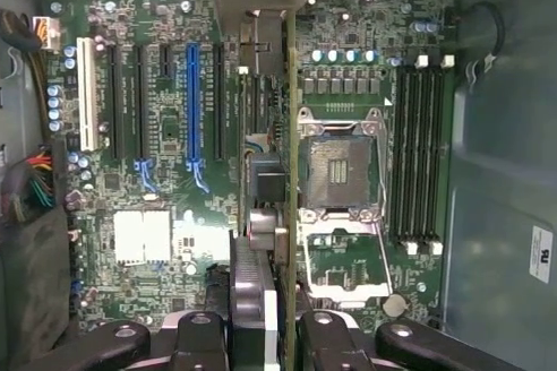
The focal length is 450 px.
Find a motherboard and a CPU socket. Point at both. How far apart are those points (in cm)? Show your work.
Motherboard: at (154, 244), depth ≈ 35.9 cm
CPU socket: at (336, 169), depth ≈ 35.7 cm
Difference in the image plane ≈ 15.9 cm
Depth difference = 35.9 - 35.7 = 0.2 cm
Distance = √(difference in the image plane² + depth difference²) = √(15.9² + 0.2²) = 15.9 cm
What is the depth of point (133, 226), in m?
0.357
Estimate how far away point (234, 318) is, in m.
0.111
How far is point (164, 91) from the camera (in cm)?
35.0
